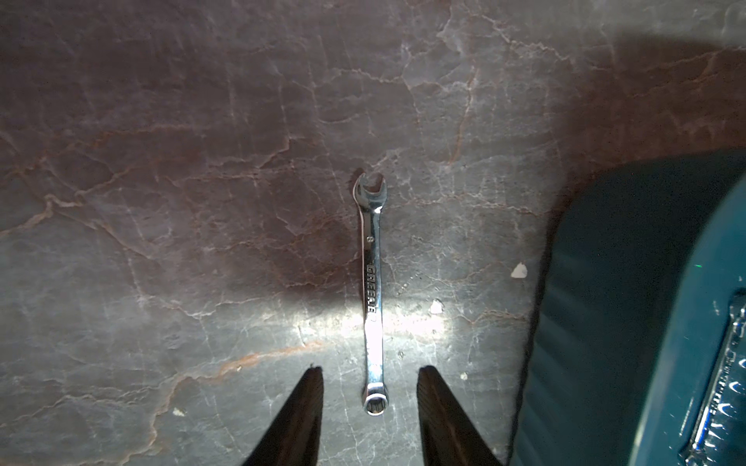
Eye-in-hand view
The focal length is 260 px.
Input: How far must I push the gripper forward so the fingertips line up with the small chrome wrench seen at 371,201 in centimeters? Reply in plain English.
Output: In the gripper's forward direction, the gap from the tips to the small chrome wrench seen at 371,201 measures 5.6 cm.
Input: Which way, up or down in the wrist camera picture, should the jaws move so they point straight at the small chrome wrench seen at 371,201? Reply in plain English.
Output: In the wrist camera frame, the gripper points at the small chrome wrench seen at 371,201 by going up.
